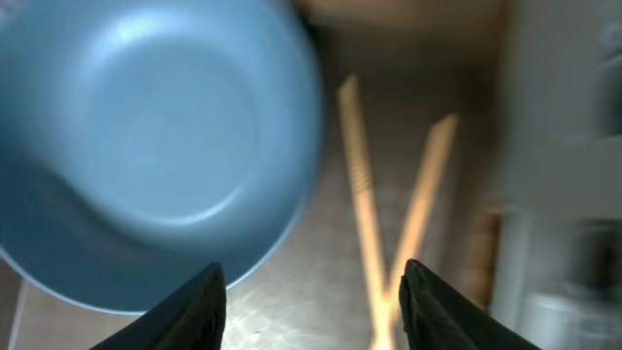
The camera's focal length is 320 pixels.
I need to know if the surface at (x=555, y=148) is closer than 40 cm to the camera. Answer yes or no.
Yes
How far away from the viewer does the surface at (x=321, y=153) sit? Report lengths in cm. Answer in a sentence.
Seen from the camera, the surface at (x=321, y=153) lies at a depth of 20.2 cm.
For the log: distance between the surface at (x=206, y=314) and the surface at (x=442, y=147)? Report lengths in cm. Answer in a sentence.
The distance of the surface at (x=206, y=314) from the surface at (x=442, y=147) is about 16.9 cm.
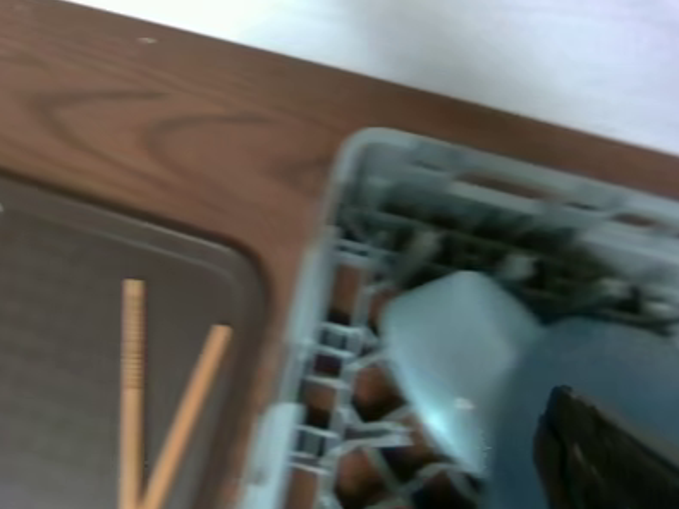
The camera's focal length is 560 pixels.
I need to know if the surface at (x=434, y=315) is closer than 14 cm to the camera. Answer yes or no.
No
How far away from the viewer does the surface at (x=562, y=243) sit? Report lengths in cm. Answer in a sentence.
Seen from the camera, the surface at (x=562, y=243) lies at a depth of 39.5 cm.
For the log: distance between the surface at (x=322, y=379) and the surface at (x=281, y=18)? Report lengths in cm. Answer in a sentence.
The distance of the surface at (x=322, y=379) from the surface at (x=281, y=18) is about 26.8 cm.
